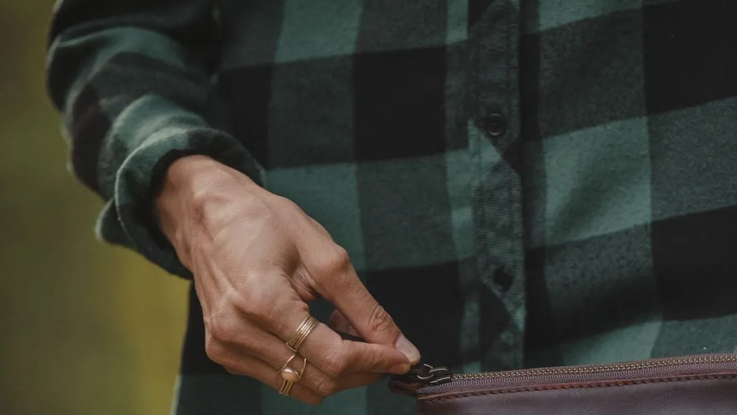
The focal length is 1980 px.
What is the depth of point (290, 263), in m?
0.96
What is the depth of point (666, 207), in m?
1.02
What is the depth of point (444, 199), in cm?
105.9
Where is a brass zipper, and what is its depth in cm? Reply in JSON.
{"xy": [590, 369], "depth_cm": 94.7}
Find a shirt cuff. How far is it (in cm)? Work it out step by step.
Pixel: (148, 179)
Opposite edges: (114, 243), (209, 125)
Apparent span = sqrt((209 - 114)^2 + (243 - 125)^2) = 151 px
Actual span: about 7.9 cm
Distance = focal length * actual span / apparent span = 1980 * 7.9 / 151 = 103.6 cm
